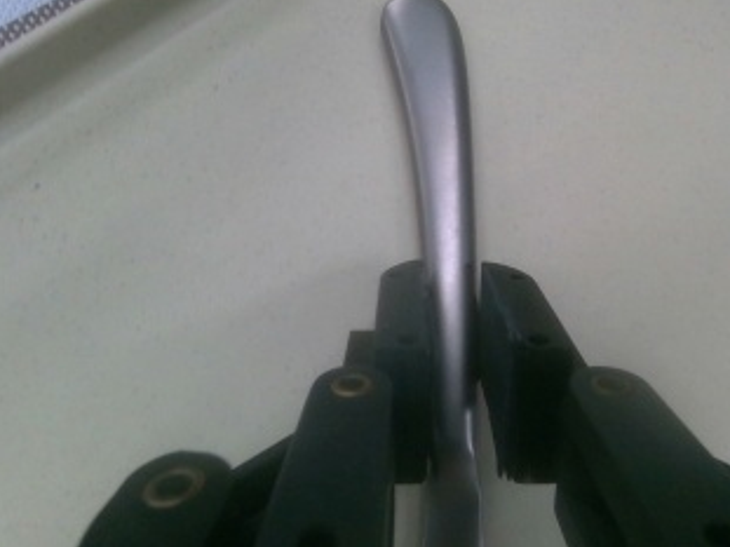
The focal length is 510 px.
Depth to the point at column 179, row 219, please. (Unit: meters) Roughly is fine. The camera is 0.12 metres from the point at column 179, row 219.
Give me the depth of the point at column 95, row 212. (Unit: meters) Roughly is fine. That's 0.12 metres.
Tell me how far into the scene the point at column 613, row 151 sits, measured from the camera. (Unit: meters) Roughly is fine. 0.12 metres.
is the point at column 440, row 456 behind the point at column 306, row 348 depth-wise no
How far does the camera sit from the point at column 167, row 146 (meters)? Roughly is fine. Roughly 0.12 metres.
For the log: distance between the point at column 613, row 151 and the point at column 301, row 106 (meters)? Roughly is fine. Close to 0.08 metres.
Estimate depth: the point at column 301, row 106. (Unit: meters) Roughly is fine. 0.12 metres or so.
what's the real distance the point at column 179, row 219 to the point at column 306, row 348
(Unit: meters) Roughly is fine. Straight line: 0.04 metres.
